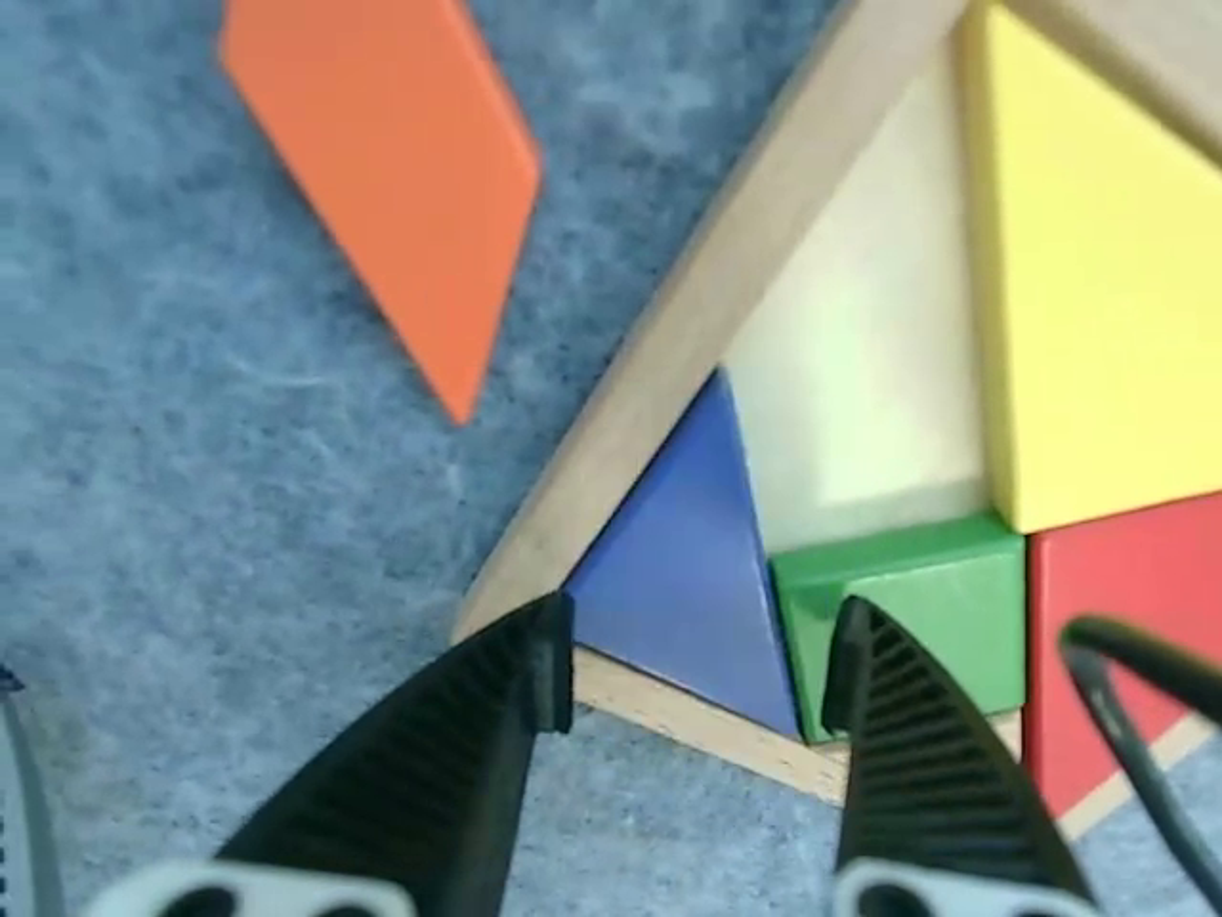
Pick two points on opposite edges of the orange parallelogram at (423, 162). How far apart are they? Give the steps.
True size ≈ 2.5 cm
Endpoints: (323, 225), (516, 104)
Apparent size = √((516 − 323)² + (225 − 104)²) = 228 px
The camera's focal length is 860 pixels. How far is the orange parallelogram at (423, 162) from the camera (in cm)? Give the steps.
Depth = focal length × true size ÷ apparent size = 860 × 2.5 ÷ 228 = 9.4 cm
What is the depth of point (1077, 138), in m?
0.093
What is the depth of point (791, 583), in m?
0.122
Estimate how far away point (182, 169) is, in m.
0.102
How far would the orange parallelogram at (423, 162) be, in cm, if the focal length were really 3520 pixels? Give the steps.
Depth = focal length × true size ÷ apparent size = 3520 × 2.5 ÷ 228 = 38.6 cm
